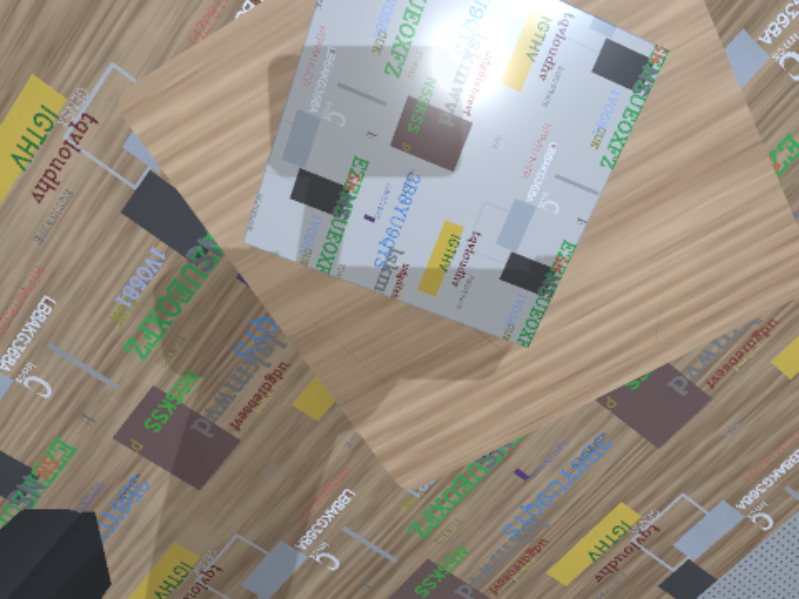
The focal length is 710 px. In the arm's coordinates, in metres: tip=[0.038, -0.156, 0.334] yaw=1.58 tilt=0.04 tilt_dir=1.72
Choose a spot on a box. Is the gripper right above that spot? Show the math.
Box: at (450, 150)
Where the gripper would land: (477, 178)
Gap right in the image ~ -0.013 m
Gap up in the image ~ 0.013 m
Image right, in the arm's axes = (cos(yaw), sin(yaw)) = (cos(1.58), sin(1.58)) = (-0.009, 1.000)
Image up, in the arm's axes = (-sin(yaw), cos(yaw)) = (-1.000, -0.009)
Move = gap right * image right + gap up * image up = -0.013 * (-0.009, 1.000) + 0.013 * (-1.000, -0.009) = (-0.013, -0.013) m
New position = tip + move = (0.038, -0.156) + (-0.013, -0.013) = (0.025, -0.169) m
Length of the move = sqrt((-0.013)**2 + (-0.013)**2) = 0.018 m
Lined up (within 0.02 m)? 0.018 < 0.02, so yes
